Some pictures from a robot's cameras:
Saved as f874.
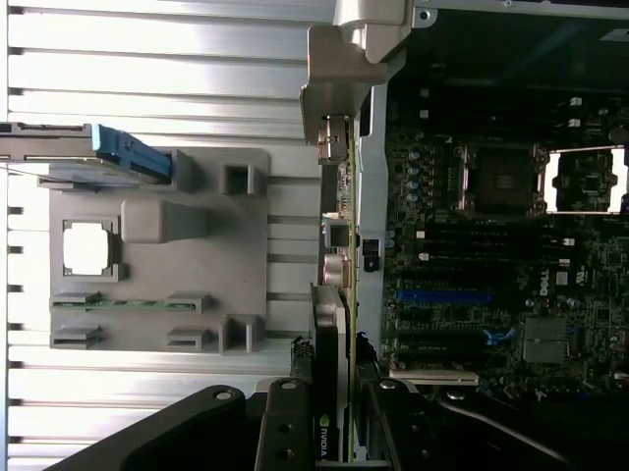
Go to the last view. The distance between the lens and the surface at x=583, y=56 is thirty centimetres.
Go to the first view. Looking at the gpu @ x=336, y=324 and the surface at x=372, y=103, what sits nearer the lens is the gpu @ x=336, y=324.
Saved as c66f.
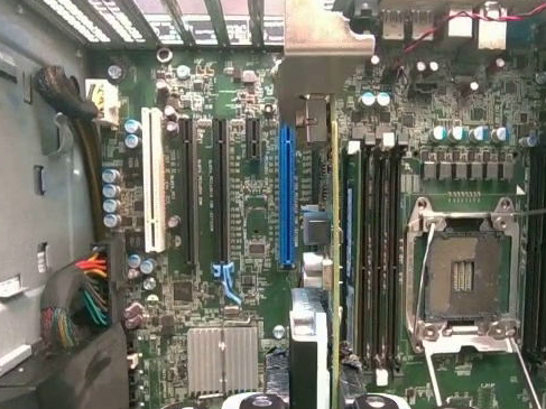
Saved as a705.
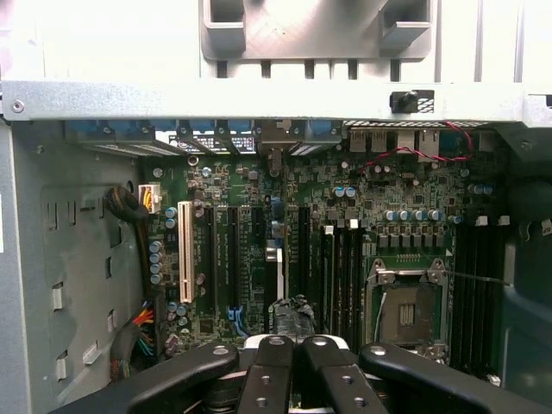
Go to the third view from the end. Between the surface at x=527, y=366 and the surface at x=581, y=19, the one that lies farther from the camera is the surface at x=527, y=366.
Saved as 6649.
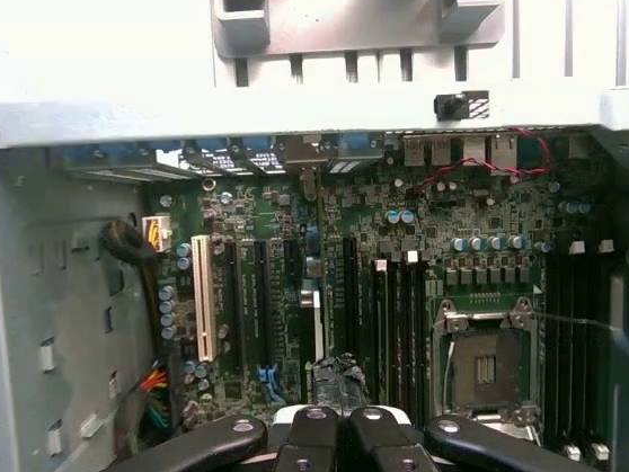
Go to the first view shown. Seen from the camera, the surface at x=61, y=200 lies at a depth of thirty-eight centimetres.
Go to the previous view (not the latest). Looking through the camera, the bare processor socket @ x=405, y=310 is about thirty-one centimetres away.
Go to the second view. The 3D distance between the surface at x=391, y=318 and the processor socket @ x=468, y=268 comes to six centimetres.
